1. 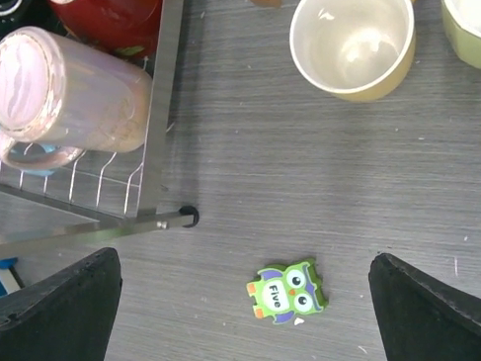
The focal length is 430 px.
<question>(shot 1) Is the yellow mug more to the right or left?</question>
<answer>right</answer>
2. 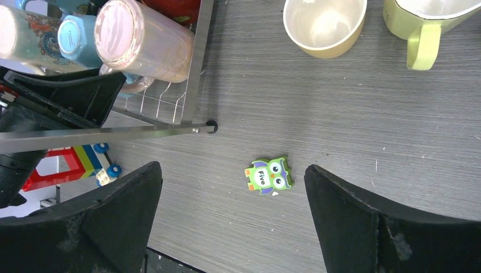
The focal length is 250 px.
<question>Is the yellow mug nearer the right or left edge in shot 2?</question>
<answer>right</answer>
